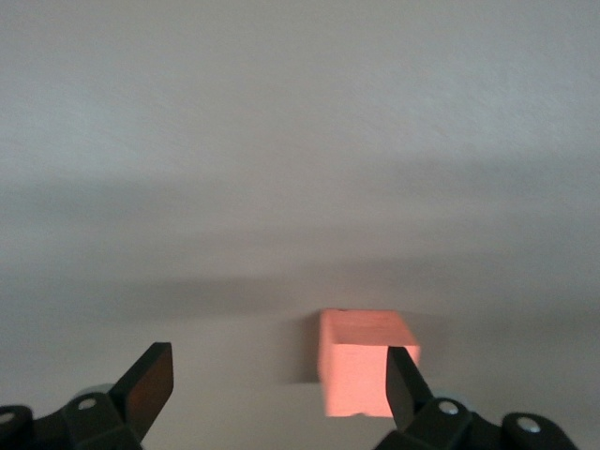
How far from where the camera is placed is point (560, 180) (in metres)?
0.29

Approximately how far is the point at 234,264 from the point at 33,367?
0.20m

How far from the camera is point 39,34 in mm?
258

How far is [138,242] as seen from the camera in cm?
29.1

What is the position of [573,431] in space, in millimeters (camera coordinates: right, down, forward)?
(255, 192, 342)

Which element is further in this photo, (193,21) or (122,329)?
(122,329)

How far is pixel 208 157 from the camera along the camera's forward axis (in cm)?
27.9

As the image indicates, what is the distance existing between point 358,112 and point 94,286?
0.835 feet

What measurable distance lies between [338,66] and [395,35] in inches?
1.84

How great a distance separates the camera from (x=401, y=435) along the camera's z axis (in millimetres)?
87

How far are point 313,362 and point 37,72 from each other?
313 mm

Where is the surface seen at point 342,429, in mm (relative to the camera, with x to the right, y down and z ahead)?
(37, 185, 333)

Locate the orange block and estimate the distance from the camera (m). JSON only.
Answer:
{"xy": [361, 375], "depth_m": 0.259}

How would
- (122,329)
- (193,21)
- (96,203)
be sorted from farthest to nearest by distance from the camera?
(122,329) → (96,203) → (193,21)

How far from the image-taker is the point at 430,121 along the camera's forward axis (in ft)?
0.92

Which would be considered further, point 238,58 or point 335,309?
point 335,309

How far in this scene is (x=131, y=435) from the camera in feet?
0.29

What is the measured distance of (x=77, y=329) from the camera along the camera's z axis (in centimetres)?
30.5
